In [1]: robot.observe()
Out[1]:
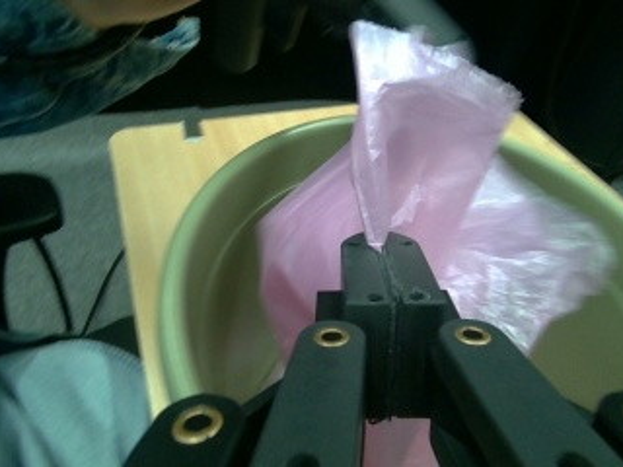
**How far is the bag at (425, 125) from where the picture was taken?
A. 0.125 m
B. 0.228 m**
A

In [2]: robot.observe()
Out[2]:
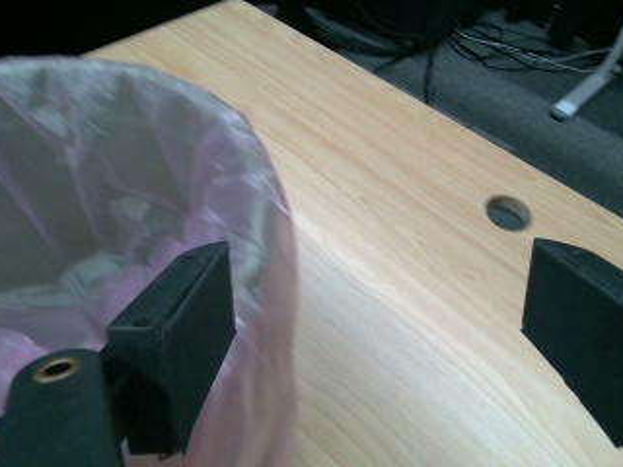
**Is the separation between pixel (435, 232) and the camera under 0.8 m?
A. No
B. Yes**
B

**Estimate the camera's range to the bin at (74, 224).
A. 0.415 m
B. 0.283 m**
B

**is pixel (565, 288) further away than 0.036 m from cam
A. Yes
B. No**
A

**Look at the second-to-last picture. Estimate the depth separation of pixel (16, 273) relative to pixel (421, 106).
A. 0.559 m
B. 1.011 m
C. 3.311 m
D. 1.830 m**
B

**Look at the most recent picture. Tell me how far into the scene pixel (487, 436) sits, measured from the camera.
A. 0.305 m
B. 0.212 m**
A

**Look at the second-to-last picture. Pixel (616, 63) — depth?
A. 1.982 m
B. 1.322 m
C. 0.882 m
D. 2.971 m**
B

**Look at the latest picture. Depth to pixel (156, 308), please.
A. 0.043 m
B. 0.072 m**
B

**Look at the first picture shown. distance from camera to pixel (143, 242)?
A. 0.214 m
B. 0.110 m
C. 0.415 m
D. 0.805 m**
C

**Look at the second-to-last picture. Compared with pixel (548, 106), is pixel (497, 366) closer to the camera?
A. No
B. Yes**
B

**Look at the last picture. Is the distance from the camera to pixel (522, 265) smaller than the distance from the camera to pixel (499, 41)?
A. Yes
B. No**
A

